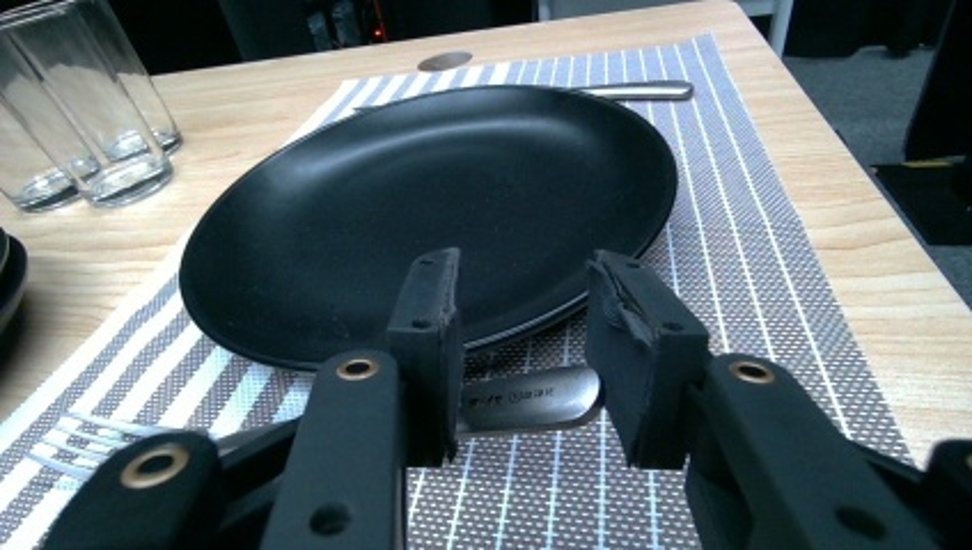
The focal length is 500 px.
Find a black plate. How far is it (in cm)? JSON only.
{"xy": [521, 175], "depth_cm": 24.7}
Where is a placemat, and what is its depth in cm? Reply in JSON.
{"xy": [535, 489], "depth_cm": 13.6}
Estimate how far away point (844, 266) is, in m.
0.179
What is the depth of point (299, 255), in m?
0.228
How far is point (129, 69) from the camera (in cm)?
35.0
